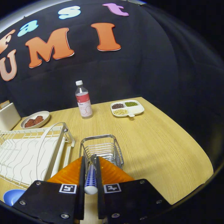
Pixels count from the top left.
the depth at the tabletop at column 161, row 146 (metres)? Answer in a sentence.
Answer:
In this image, the depth of the tabletop at column 161, row 146 is roughly 0.259 m.
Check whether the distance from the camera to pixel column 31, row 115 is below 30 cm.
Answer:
No.
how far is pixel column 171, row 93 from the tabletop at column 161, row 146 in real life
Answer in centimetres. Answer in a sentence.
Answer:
The distance of the tabletop at column 161, row 146 from pixel column 171, row 93 is about 63.5 cm.
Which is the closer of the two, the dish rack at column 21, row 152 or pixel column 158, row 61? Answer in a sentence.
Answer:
When the dish rack at column 21, row 152 and pixel column 158, row 61 are compared by distance to the camera, the closer is the dish rack at column 21, row 152.
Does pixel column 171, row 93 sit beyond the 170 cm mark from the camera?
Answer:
No.
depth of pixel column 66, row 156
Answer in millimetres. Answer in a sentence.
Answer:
In camera coordinates, pixel column 66, row 156 has a depth of 245 mm.
